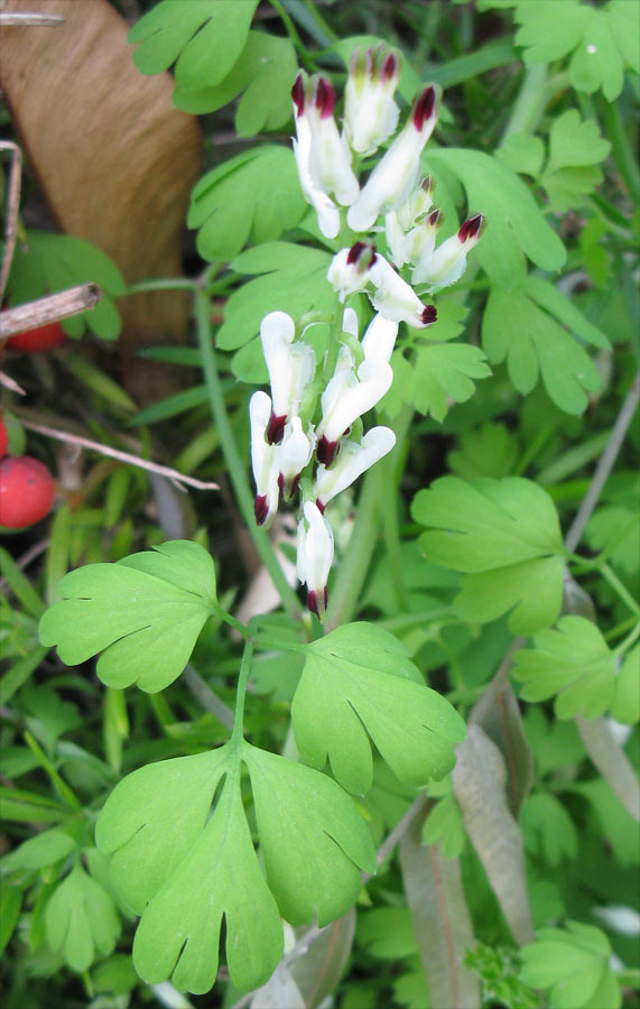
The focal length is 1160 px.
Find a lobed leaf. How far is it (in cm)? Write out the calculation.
Pixel: (133, 613)
Opposite edges: (48, 645), (214, 580)
Apparent span = sqrt((214 - 48)^2 + (645 - 580)^2) = 178 px
True span ≈ 1.4 cm
Distance = focal length * true span / apparent span = 1160 * 1.4 / 178 = 9.1 cm
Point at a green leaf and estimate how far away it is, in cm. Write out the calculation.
Pixel: (224, 860)
Opposite edges: (119, 891), (363, 824)
Apparent span = sqrt((363 - 119)^2 + (891 - 824)^2) = 253 px
True span ≈ 2.0 cm
Distance = focal length * true span / apparent span = 1160 * 2.0 / 253 = 9.2 cm
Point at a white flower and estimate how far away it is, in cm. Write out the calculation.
Pixel: (322, 151)
Opposite edges: (304, 74), (334, 237)
Apparent span = sqrt((334 - 304)^2 + (237 - 74)^2) = 166 px
True span ≈ 1.1 cm
Distance = focal length * true span / apparent span = 1160 * 1.1 / 166 = 7.7 cm
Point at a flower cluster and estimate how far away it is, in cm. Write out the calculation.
Pixel: (349, 275)
Opposite edges: (308, 607), (393, 55)
Apparent span = sqrt((393 - 308)^2 + (607 - 55)^2) = 559 px
True span ≈ 4.0 cm
Distance = focal length * true span / apparent span = 1160 * 4.0 / 559 = 8.3 cm
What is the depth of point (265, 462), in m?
0.087
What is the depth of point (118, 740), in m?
0.127
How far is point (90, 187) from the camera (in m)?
0.135
